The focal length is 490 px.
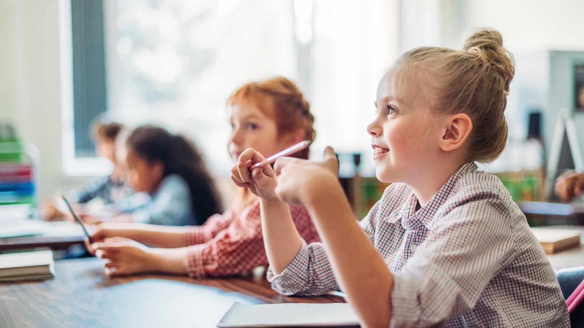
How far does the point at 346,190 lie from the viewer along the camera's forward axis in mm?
3316

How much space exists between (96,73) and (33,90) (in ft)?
1.61

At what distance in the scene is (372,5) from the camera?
4.67 meters

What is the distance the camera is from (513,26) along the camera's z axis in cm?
402

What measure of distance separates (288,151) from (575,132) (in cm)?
263

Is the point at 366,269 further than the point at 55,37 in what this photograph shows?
No

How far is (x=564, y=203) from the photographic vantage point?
258 centimetres

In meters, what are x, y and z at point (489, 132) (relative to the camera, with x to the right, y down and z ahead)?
(0.36, -0.06, 0.89)

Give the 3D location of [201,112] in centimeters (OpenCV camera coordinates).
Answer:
(-81, -46, 439)

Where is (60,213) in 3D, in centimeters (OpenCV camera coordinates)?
(-115, 25, 243)

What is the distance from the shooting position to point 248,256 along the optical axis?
49.1 inches

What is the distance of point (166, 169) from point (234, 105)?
1136 mm

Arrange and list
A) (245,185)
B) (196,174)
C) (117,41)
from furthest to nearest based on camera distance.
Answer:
(117,41) → (196,174) → (245,185)

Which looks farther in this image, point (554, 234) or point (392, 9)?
point (392, 9)

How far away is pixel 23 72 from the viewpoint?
373cm

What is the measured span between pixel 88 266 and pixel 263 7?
11.7 feet

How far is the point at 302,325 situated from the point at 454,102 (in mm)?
454

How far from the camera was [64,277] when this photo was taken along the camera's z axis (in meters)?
1.23

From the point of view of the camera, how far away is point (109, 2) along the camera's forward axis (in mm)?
4027

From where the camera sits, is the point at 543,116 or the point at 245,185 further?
the point at 543,116

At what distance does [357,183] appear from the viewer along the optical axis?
10.5 ft

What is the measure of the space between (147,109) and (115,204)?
4.35 feet

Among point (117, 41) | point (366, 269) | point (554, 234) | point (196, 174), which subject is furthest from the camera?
point (117, 41)
